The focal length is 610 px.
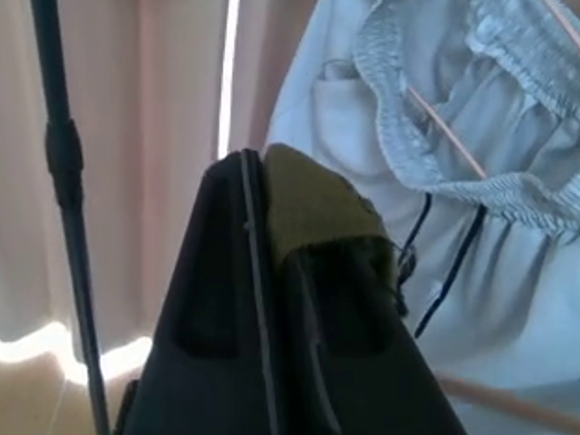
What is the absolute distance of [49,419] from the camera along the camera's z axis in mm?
1105

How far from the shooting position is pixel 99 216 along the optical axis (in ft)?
2.81

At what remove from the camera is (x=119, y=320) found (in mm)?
1063

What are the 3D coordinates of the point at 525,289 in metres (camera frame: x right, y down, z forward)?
(0.131, 0.040, 0.361)

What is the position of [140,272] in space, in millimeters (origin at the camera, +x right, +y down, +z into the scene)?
(-243, 88, 951)

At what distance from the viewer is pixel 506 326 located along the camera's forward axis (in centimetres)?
37.5

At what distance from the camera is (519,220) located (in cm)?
35.4

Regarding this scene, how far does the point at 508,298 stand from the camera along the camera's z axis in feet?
1.21

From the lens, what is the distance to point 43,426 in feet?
3.60

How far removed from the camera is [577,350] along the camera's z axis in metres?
0.34

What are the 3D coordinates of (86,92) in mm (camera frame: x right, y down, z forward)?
(-240, -148, 682)

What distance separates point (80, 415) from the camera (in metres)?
1.12
